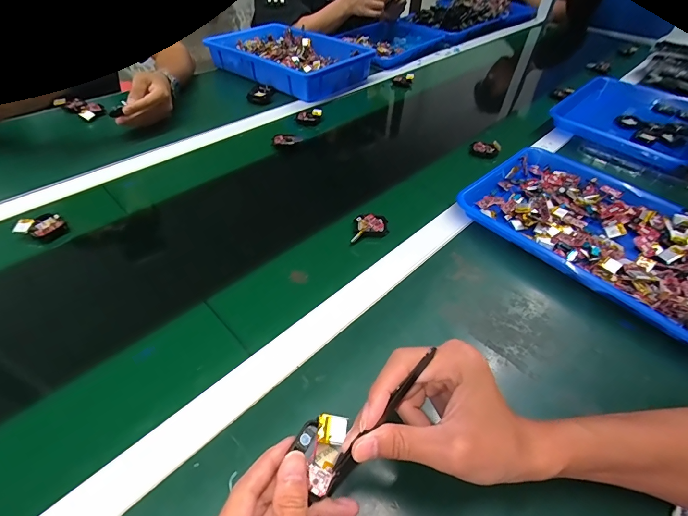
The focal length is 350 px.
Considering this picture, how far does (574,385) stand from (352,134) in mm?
1308

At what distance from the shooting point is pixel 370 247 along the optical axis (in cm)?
48.2

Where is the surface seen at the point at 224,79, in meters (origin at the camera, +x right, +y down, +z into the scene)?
(-0.295, -0.440, 0.864)

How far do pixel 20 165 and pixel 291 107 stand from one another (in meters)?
0.507

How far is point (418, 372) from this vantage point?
234 millimetres

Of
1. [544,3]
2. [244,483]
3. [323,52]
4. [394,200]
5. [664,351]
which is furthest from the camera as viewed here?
[544,3]

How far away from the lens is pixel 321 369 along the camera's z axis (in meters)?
0.344

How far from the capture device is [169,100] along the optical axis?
0.650m

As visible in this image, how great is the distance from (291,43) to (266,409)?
0.947 metres

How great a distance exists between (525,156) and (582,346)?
32.5 centimetres

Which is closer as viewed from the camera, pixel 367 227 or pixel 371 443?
pixel 371 443

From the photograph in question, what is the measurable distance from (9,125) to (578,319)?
1003 mm

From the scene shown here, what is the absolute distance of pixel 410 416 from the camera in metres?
0.253

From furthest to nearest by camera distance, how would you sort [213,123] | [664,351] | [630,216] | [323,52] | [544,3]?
[544,3] > [323,52] > [213,123] > [630,216] > [664,351]

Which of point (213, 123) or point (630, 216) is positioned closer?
point (630, 216)

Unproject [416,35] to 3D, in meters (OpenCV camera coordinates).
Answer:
(0.231, -0.704, 1.108)

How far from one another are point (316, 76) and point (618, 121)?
62.6 centimetres

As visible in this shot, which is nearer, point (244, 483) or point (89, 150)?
point (244, 483)

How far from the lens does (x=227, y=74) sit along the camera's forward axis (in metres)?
0.884

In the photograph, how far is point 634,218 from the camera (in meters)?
0.485

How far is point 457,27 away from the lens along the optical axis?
1.111 m

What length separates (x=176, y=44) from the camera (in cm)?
80.7

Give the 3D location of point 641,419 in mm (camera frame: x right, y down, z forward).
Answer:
(232, 126, 273)
